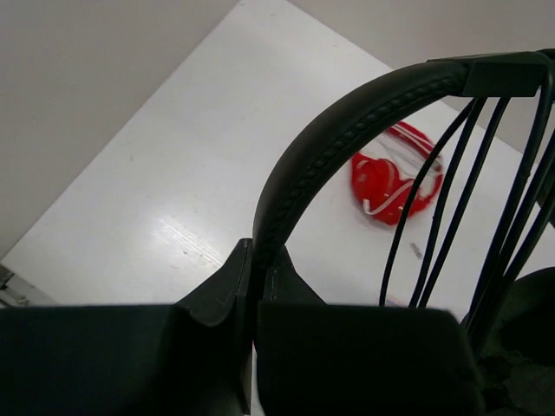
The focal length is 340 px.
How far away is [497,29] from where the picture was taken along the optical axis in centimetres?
52.0

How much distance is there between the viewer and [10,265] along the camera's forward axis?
496 millimetres

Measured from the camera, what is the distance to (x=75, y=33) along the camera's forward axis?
1.281ft

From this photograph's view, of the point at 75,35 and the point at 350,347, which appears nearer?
the point at 350,347

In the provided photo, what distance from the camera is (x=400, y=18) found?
1.954 feet

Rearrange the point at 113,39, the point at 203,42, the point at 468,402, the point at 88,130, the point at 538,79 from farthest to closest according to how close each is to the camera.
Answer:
the point at 203,42 > the point at 88,130 > the point at 113,39 > the point at 538,79 > the point at 468,402

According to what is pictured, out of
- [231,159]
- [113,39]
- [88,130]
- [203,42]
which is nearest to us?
[113,39]

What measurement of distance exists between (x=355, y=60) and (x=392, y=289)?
0.46m

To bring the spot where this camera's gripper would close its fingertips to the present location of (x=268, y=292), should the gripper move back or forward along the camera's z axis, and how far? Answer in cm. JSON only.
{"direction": "back", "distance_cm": 5.9}

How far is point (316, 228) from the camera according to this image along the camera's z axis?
584 mm

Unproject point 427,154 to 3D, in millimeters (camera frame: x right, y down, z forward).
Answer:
(278, -104, 626)

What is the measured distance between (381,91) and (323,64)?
0.63 metres

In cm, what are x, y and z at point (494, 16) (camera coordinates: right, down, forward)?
(32.7, -29.3, 50.8)

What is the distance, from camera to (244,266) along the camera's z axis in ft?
0.37

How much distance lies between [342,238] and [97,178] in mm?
418

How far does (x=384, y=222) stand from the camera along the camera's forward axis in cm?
60.6

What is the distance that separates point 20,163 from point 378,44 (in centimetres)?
63.8

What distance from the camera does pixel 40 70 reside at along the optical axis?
0.38 m

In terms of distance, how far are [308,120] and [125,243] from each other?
38.4cm

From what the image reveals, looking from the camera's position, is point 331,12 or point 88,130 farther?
point 331,12

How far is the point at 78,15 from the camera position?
1.241 ft

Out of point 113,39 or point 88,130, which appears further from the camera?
point 88,130

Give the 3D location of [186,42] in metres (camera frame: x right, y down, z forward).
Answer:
(-0.162, -0.300, 0.600)

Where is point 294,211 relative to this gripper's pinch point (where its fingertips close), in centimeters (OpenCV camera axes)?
(1.1, -1.6, -4.3)

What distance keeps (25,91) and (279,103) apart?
1.284ft

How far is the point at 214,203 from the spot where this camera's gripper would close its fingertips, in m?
0.43

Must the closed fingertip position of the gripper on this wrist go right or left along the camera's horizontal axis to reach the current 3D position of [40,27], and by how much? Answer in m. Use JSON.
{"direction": "left", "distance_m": 0.239}
